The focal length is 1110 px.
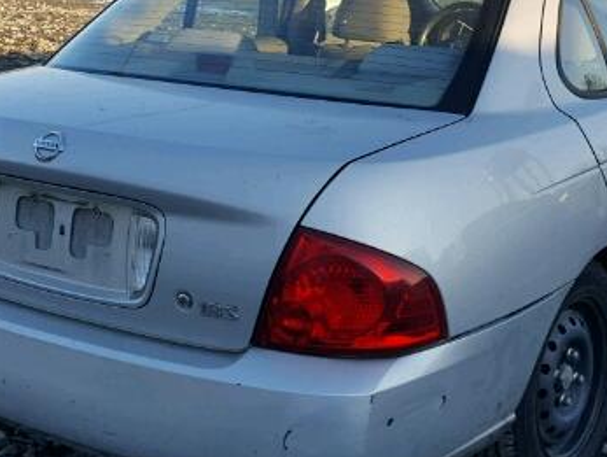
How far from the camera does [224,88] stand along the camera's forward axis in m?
2.88

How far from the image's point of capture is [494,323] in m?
2.42

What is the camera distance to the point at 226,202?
225cm

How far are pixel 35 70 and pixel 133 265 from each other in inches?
40.3

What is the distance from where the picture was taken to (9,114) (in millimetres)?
2633

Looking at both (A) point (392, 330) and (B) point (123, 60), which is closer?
(A) point (392, 330)

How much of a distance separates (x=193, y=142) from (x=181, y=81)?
61 cm

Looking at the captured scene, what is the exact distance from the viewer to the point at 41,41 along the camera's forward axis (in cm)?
1191

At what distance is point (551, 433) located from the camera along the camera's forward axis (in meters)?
2.94

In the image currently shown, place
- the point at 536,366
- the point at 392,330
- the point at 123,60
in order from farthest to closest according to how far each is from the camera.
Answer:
the point at 123,60 → the point at 536,366 → the point at 392,330

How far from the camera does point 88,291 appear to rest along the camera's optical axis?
244 centimetres

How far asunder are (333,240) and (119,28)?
146 cm

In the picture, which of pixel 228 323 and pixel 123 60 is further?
pixel 123 60

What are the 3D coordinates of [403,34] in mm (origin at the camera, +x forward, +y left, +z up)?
(2997, -271, 528)

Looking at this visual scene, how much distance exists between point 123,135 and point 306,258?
534 millimetres

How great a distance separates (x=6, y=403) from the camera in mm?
2565

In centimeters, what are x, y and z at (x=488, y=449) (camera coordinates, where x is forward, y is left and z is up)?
(272, -46, -54)

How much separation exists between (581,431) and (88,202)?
5.01ft

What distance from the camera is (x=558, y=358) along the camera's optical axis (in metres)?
2.84

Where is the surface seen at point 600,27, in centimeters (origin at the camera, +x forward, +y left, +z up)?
(318, -87, 59)

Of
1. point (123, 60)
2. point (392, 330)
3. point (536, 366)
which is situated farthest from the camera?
point (123, 60)

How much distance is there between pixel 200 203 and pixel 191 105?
49 centimetres

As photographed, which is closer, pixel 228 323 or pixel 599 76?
pixel 228 323
